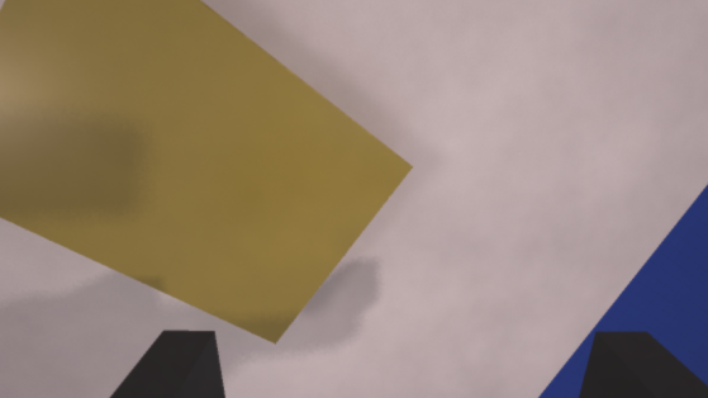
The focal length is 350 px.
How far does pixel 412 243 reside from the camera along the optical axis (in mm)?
195

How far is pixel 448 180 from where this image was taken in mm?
187

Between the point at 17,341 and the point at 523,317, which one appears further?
the point at 523,317

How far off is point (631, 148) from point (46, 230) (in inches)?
11.28

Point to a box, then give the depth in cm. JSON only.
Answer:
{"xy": [165, 146], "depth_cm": 13.4}

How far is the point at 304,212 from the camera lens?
0.15 m

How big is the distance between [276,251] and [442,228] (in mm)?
92

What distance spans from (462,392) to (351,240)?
0.511 ft

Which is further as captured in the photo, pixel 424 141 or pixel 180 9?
pixel 424 141

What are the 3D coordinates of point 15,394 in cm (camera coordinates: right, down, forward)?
(-16.8, 9.7, 18.1)

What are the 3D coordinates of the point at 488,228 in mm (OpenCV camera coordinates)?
(77, 17, 201)

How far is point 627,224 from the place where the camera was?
0.22 m

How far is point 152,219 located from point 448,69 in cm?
14.6

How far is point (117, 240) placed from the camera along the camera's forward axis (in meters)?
0.14

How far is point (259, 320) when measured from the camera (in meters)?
0.16

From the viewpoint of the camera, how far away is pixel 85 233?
139 millimetres

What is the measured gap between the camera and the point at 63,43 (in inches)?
4.69

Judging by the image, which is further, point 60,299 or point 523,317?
point 523,317
